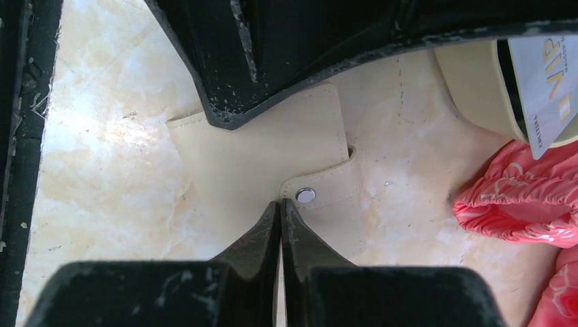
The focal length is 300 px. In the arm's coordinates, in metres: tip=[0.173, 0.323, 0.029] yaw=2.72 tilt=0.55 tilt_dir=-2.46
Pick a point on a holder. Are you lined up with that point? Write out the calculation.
Holder: pixel (272, 157)
Where the gripper would land: (273, 190)
Gap right in the picture ≈ -0.005 m
Gap up in the picture ≈ 0.028 m
Picture right, in the arm's axes = (cos(yaw), sin(yaw)) = (cos(2.72), sin(2.72)) = (-0.912, 0.409)
Picture up, in the arm's axes = (-sin(yaw), cos(yaw)) = (-0.409, -0.912)
Move = gap right · picture right + gap up · picture up = -0.005 · (-0.912, 0.409) + 0.028 · (-0.409, -0.912) = (-0.007, -0.028) m
Goal = tip + move = (0.173, 0.323) + (-0.007, -0.028) = (0.166, 0.295) m
Length of the move = √((-0.007)² + (-0.028)²) = 0.029 m
Lined up (within 0.02 m)? 0.029 ≥ 0.02, so no
